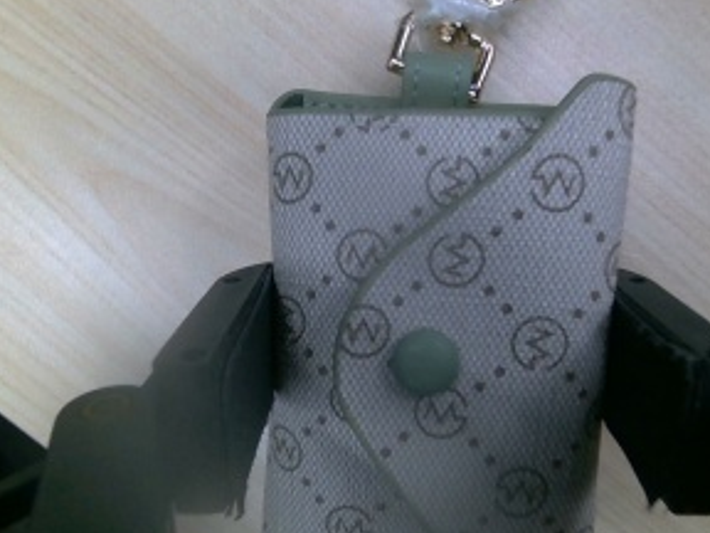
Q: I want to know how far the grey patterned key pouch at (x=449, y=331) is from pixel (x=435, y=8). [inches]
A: 2.2
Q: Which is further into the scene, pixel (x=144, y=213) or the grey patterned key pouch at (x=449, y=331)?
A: pixel (x=144, y=213)
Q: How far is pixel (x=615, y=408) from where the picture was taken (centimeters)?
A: 8.3
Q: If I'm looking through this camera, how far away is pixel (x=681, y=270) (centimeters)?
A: 11.6
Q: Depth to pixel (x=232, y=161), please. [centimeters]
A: 12.6
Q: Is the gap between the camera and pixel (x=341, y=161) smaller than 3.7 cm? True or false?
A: false
